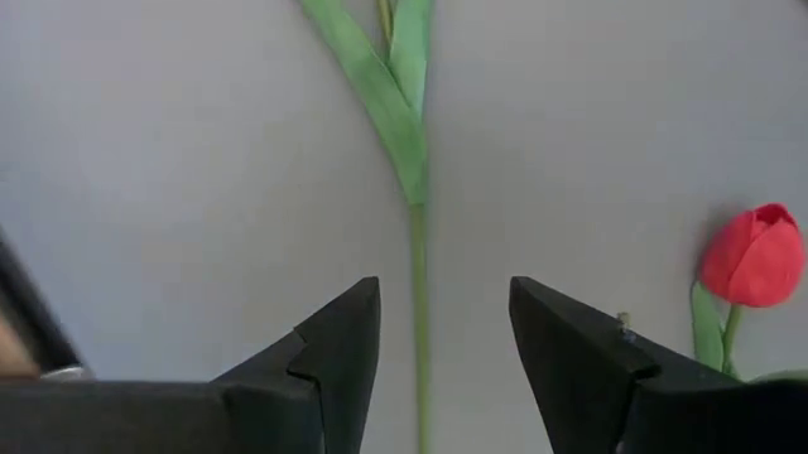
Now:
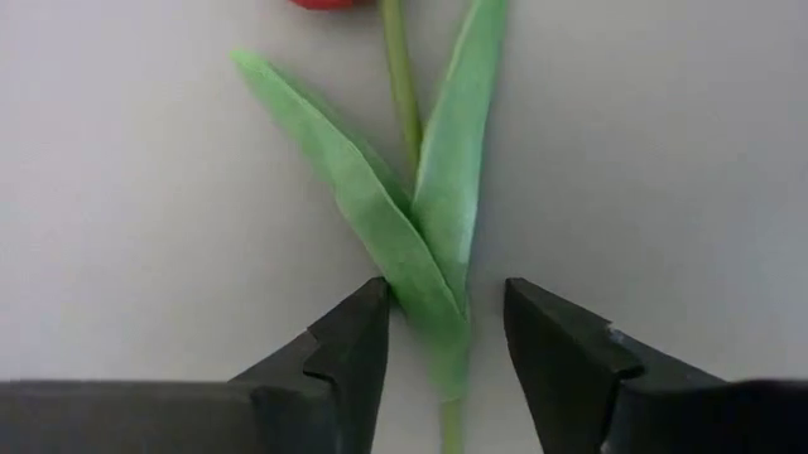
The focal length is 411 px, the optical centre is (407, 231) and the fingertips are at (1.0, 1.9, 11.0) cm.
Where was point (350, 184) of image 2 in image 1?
[351, 48]
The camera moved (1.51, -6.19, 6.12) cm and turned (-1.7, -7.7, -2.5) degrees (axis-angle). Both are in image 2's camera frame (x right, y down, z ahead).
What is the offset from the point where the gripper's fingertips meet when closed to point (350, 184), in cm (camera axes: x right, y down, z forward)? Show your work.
Same point in image 1: (351, 48)
Lens distortion: small
With the camera's turn undone = (351, 48) rotated by (1.7, 7.7, 2.5) degrees = (415, 34)
Disparity in y = 34 - 184 = -150 px
Pixels from centre = 34 - 231 = -197 px
Depth = (focal length * move down - pixels from centre * move ahead) / disparity = (411 * (-6.19) - (-197) * 6.12) / (-150) = (-2544.09 - (-1205.64)) / (-150) = -1338.45 / (-150) = 8.9 cm
Right of the camera = (x - centre x) * depth / focal length = (350 - 407) * 8.9 / 411 = -1.2 cm
Down from the camera = (y - centre y) * depth / focal length = (184 - 231) * 8.9 / 411 = -1.0 cm
Offset = (right, down, depth) - fingertips = (-1.2, -1.0, 8.9) - (1.0, 1.9, 11.0) = (-2.2, -2.9, -2.1) cm
Would closing now pinch that exact spot? no
